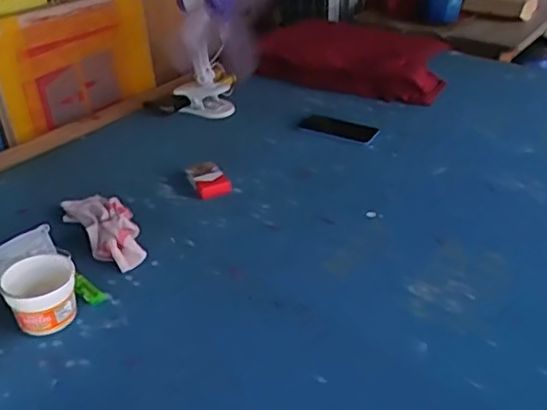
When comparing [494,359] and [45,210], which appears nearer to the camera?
[494,359]

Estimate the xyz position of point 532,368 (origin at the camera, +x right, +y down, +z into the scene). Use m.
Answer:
(0.335, 0.211, 0.788)

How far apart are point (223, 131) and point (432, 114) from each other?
468 mm

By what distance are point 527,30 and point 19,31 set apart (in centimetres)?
196.9

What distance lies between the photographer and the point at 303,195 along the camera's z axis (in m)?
1.145

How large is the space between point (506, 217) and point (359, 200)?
0.264 metres

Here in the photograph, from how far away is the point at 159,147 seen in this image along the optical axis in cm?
129.4

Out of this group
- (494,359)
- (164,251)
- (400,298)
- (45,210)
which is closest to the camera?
(494,359)

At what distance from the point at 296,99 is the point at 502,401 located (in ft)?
3.090

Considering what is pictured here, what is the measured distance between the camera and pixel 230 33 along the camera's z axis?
55.26 inches

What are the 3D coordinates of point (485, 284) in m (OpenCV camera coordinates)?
(0.325, 0.122, 0.937)

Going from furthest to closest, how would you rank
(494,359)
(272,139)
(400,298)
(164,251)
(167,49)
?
(167,49)
(272,139)
(164,251)
(400,298)
(494,359)

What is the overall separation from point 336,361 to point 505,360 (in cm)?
22.0

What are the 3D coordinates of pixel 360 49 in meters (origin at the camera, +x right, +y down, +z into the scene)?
(0.233, -0.416, 1.647)

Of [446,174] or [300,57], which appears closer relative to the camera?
[446,174]

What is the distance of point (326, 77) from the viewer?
1589 mm

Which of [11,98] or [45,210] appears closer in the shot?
[45,210]

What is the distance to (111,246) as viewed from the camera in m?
0.967

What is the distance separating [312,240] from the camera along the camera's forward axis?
1.020 metres

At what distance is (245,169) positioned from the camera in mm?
1240

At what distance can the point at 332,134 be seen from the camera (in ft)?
4.557

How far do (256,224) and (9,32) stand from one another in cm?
71.5

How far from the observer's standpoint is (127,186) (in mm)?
1175
